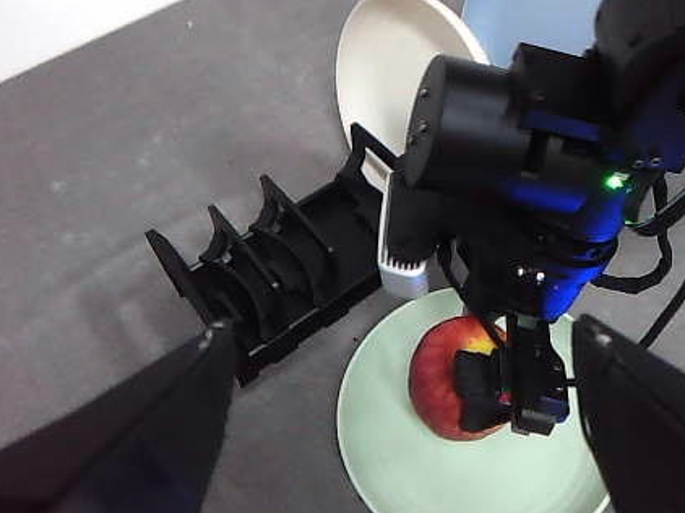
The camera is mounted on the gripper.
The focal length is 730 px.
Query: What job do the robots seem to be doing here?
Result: They seem to be handling an apple at a plate, with one arm reaching down to it.
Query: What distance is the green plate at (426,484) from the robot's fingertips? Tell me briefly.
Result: Estimated at 40.6 cm.
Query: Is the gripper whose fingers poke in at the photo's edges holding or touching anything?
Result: No, its dark fingers are open with nothing between them that they're gripping.
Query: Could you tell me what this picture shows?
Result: Seen from a wrist camera, a black robot arm reaches over a grey surface with several plates, a red and yellow apple, and a black slotted rack.
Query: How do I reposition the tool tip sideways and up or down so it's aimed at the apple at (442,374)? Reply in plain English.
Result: 2.6 cm right and 21.6 cm down to line up with the apple at (442,374).
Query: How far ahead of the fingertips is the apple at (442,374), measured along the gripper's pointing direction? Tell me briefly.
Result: Roughly 30.9 cm.
